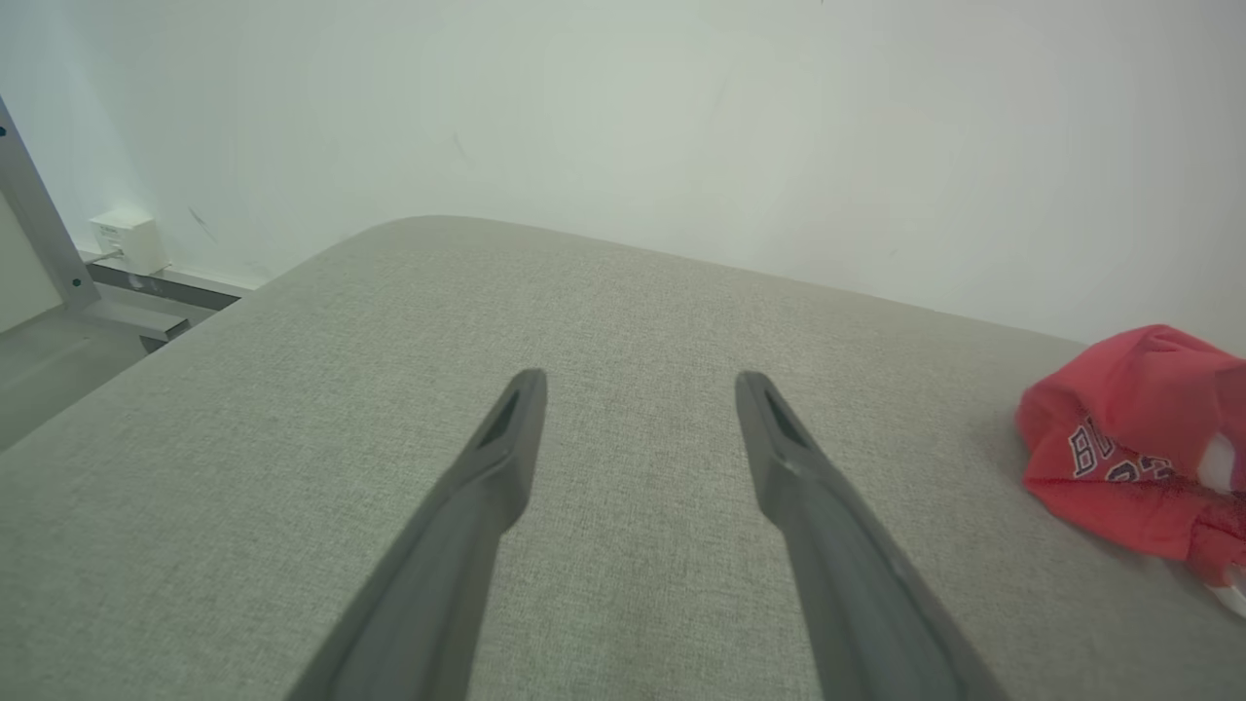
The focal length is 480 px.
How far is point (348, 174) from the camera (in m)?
0.67
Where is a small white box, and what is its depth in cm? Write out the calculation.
Position in the image: (128, 232)
Opposite edges: (117, 209), (142, 274)
Apparent size = √((142 − 117)² + (274 − 209)²) = 70 px
Real size ≈ 11.3 cm
Depth = focal length × real size ÷ apparent size = 480 × 11.3 ÷ 70 = 77.5 cm
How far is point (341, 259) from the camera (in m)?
0.38
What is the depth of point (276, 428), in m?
0.23
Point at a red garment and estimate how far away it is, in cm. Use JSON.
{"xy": [1122, 417], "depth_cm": 20.4}
